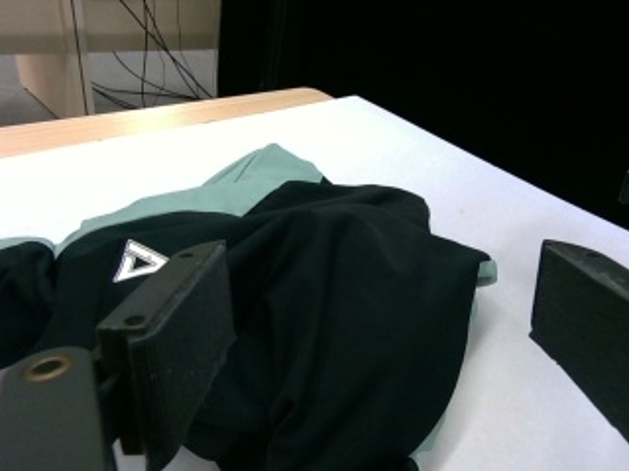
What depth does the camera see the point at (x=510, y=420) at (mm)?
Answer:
around 260 mm
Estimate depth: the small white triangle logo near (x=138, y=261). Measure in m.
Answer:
around 0.183 m
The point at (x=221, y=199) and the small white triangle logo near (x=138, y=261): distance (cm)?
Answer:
around 11.9 cm
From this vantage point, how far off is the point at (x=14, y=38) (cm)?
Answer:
around 153.3 cm
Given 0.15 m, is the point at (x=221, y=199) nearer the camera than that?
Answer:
nope
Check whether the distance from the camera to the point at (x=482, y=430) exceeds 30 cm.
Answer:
nope
